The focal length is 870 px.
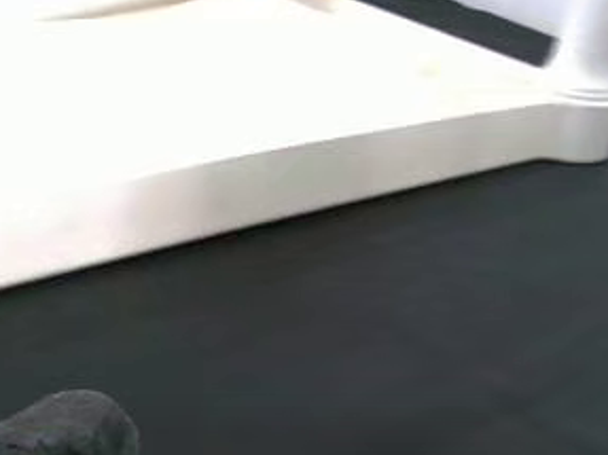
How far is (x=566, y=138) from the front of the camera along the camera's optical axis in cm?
50.2

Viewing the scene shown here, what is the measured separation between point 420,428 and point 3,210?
16.2cm

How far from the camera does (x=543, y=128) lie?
19.42 inches

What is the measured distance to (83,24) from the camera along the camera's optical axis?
1.795 ft

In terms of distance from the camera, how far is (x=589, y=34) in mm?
498

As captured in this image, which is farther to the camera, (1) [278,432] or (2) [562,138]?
(2) [562,138]

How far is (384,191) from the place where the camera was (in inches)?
16.86

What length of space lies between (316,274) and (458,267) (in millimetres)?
64

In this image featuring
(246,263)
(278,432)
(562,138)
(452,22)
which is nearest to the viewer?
(278,432)

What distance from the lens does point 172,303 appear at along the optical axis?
324 millimetres

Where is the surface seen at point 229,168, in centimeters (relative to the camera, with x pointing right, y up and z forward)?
(-3.0, 2.4, 36.4)

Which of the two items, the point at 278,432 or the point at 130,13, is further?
the point at 130,13

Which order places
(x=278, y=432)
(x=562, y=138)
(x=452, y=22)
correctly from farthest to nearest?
(x=452, y=22) → (x=562, y=138) → (x=278, y=432)

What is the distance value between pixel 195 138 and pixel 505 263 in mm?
154

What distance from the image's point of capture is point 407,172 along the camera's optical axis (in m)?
0.43

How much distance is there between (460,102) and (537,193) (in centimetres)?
6.5

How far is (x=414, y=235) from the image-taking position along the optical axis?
39.6 cm

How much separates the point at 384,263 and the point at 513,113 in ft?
0.49

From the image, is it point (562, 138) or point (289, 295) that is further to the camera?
point (562, 138)

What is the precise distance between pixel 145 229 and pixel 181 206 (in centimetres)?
1.8

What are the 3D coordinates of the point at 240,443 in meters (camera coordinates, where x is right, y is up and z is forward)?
(-0.019, -0.066, 0.258)

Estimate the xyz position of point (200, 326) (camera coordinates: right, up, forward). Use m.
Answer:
(-0.037, -0.036, 0.312)

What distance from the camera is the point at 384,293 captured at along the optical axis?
34.8 centimetres
